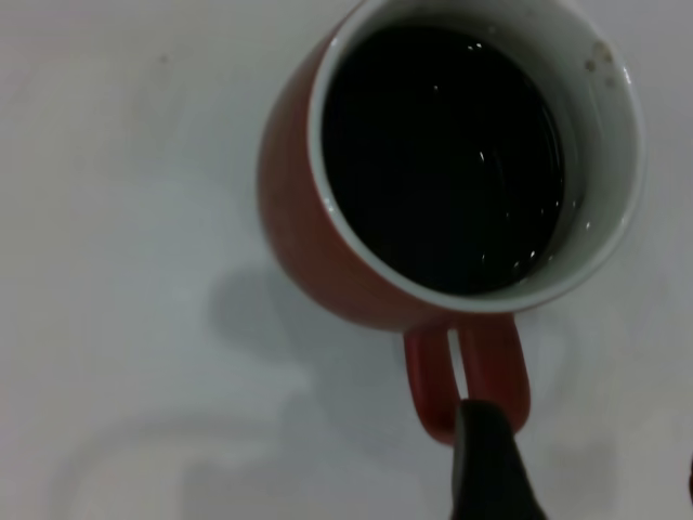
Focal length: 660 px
(1) Estimate depth: the surface at [16, 177]. Measure in cm. Digits only.
Solution: 22.4
(2) How far from the camera would you say the surface at [96, 100] is in cm? Digits only.
Solution: 23.0
(3) Hey, which is nearer the camera, the surface at [146, 288] or the surface at [499, 482]?
Solution: surface at [499, 482]
(4) From the camera, how far is the surface at [259, 106] in cm? Digits only.
Solution: 24.2
(5) I'd like the distance from the camera to the surface at [169, 261]. Measure in cm. Digits only.
Solution: 23.4
(6) At what distance from the camera does the surface at [30, 55] appear in cm? Digits only.
Solution: 22.6
